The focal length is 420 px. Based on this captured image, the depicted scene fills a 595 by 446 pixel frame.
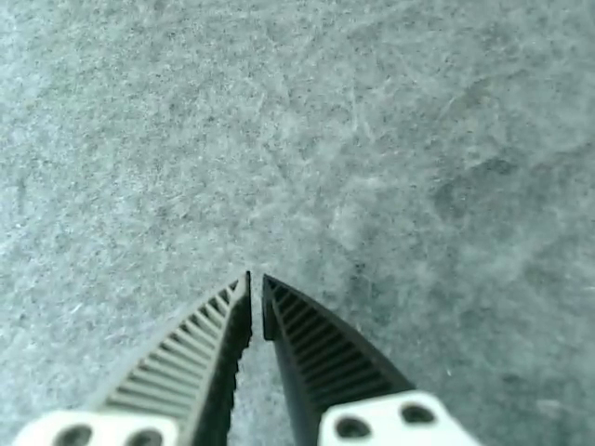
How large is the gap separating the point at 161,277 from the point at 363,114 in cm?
10.6

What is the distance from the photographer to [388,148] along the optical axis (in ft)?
0.56

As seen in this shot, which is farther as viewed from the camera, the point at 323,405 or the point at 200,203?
the point at 200,203

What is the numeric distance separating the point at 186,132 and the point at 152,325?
8.3cm

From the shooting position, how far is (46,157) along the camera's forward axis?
191 mm

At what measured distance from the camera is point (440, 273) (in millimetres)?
154

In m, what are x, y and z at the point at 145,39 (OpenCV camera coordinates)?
(-0.074, -0.090, 0.205)

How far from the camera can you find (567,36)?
7.00 inches

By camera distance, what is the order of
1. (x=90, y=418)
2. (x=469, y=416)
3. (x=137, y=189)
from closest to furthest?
(x=90, y=418) → (x=469, y=416) → (x=137, y=189)

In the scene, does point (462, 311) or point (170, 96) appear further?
point (170, 96)

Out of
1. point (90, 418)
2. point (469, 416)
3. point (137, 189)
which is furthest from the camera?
point (137, 189)

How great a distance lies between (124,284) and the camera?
167 mm

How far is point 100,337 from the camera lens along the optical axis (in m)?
0.16

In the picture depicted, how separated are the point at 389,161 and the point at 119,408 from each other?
129mm

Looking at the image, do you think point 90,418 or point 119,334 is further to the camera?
point 119,334

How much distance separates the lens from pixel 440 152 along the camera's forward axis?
0.550 ft

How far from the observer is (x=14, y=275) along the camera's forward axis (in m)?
0.17

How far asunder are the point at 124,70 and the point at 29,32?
2.53 inches

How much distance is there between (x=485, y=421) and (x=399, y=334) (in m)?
0.04

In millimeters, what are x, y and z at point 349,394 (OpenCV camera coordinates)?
(10, 33, 81)

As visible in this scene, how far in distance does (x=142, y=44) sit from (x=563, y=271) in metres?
0.21

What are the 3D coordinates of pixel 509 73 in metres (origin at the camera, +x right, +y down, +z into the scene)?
(0.089, -0.063, 0.175)

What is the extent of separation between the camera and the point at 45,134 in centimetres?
19.5
